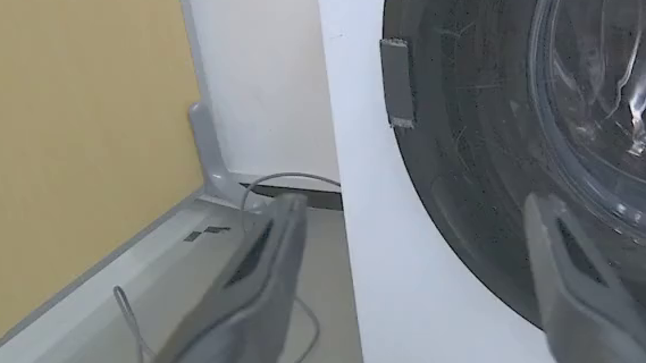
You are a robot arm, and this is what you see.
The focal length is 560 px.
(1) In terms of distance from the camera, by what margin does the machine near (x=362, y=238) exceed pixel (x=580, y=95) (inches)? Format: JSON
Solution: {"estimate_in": 4.0}
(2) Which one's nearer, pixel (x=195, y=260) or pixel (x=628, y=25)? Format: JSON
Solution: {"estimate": "pixel (x=628, y=25)"}
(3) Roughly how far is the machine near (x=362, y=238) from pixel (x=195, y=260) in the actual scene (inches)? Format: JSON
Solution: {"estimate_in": 27.1}
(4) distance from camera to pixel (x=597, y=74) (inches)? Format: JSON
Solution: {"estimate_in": 15.5}
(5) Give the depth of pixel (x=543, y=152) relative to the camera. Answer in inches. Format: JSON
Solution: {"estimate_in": 16.0}
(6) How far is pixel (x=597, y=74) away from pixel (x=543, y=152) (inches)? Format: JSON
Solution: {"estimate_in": 2.9}
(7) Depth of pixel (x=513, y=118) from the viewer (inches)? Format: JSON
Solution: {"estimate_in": 15.5}
